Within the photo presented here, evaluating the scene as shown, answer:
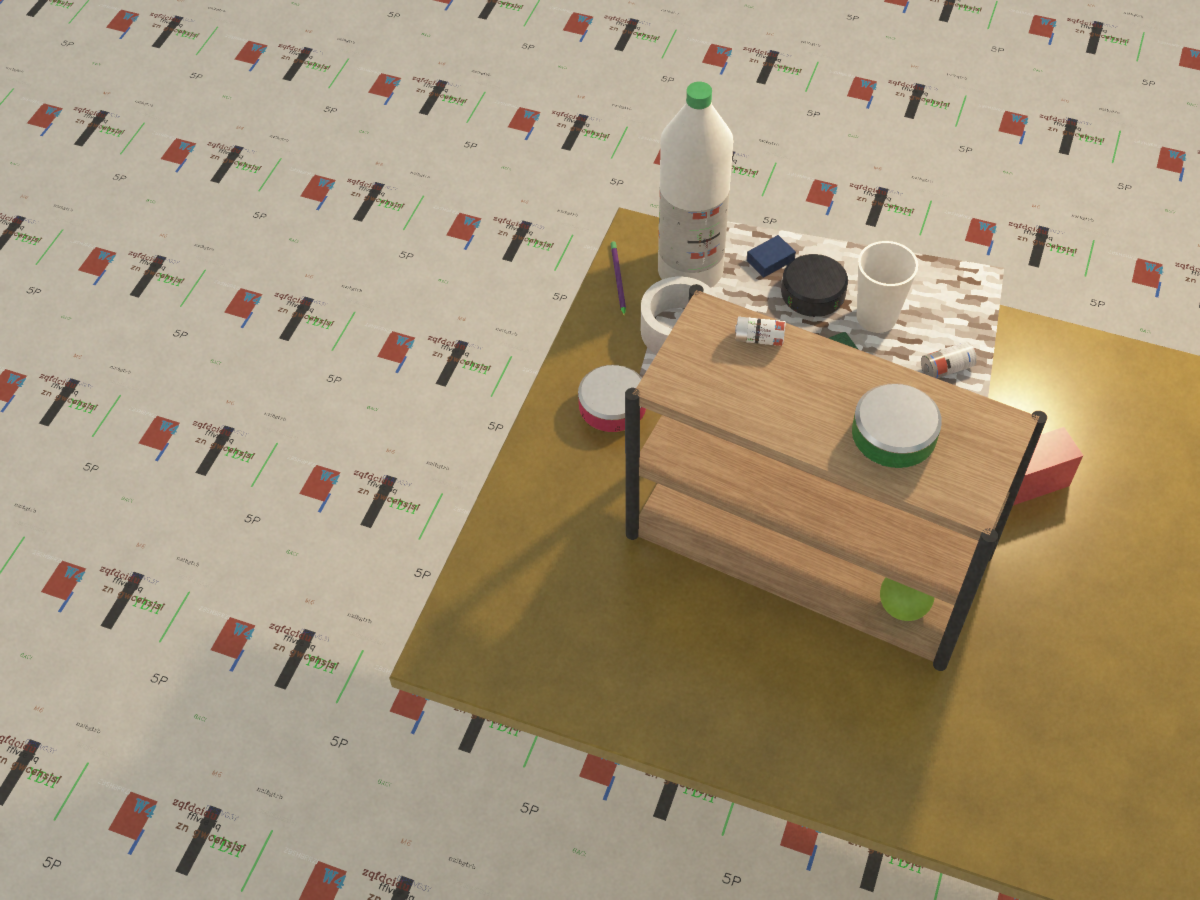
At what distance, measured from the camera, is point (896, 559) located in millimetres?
1564

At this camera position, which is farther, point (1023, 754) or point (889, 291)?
point (889, 291)

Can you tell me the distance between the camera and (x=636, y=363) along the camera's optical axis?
6.247 ft

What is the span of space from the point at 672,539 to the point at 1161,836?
0.61 metres

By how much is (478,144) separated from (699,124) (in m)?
1.76

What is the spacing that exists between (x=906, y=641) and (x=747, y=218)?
1.79m

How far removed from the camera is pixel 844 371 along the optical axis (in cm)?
154.1

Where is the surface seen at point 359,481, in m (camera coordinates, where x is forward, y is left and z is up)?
(2.913, 0.472, -0.062)

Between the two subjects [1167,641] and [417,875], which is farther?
[417,875]

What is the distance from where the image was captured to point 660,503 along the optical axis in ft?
5.79

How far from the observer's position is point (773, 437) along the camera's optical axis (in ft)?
4.91

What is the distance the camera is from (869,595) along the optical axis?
1.69m

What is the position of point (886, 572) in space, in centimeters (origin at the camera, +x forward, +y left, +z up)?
(156.3, -30.2, -12.9)

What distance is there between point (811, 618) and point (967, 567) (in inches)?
8.24

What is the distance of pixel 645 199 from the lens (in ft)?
10.92

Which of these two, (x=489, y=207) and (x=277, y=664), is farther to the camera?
(x=489, y=207)

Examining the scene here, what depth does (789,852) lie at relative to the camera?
8.130 ft

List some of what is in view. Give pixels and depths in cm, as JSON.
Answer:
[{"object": "cup", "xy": [883, 284], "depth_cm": 183.1}, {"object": "block", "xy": [770, 256], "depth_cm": 197.4}]
